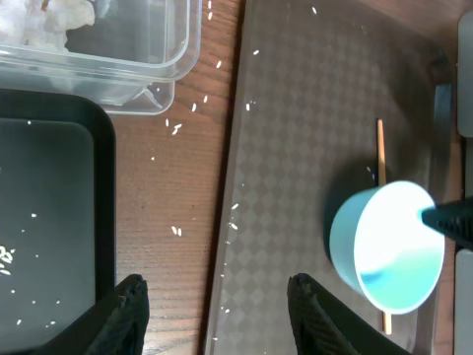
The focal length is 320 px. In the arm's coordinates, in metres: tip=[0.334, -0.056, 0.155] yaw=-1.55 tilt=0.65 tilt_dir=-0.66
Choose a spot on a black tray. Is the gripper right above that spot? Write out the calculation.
Black tray: at (51, 154)
Where the gripper would land: (120, 227)
Gap right in the image ≈ -0.047 m
Gap up in the image ≈ 0.052 m
Image right, in the arm's axes = (cos(yaw), sin(yaw)) = (cos(-1.55), sin(-1.55)) = (0.021, -1.000)
Image up, in the arm's axes = (-sin(yaw), cos(yaw)) = (1.000, 0.021)
Move = gap right * image right + gap up * image up = -0.047 * (0.021, -1.000) + 0.052 * (1.000, 0.021) = (0.051, 0.048) m
New position = tip + move = (0.334, -0.056) + (0.051, 0.048) = (0.385, -0.008) m
Distance to move = sqrt(0.051^2 + 0.048^2) = 0.070 m
Lined up (within 0.02 m)? 0.070 >= 0.02, so no
